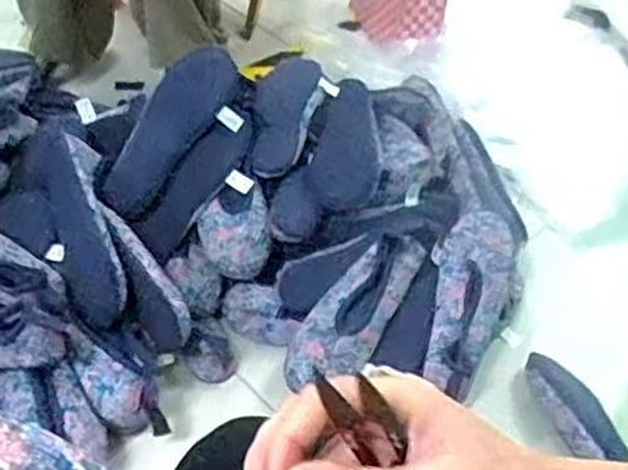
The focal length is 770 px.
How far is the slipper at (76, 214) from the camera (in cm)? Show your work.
Opposite edges: (49, 125), (115, 321)
Actual size across the view ≈ 27.3 cm
Size in pixels = √((115 - 49)² + (321 - 125)²) = 207 px
Distance = focal length · actual size / size in pixels = 770 · 27.3 / 207 = 101.6 cm
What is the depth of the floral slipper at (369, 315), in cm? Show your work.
Opposite edges: (412, 237), (297, 389)
Actual size across the view ≈ 24.3 cm
Size in pixels = √((412 - 297)² + (389 - 237)²) = 191 px
Distance = focal length · actual size / size in pixels = 770 · 24.3 / 191 = 98.0 cm
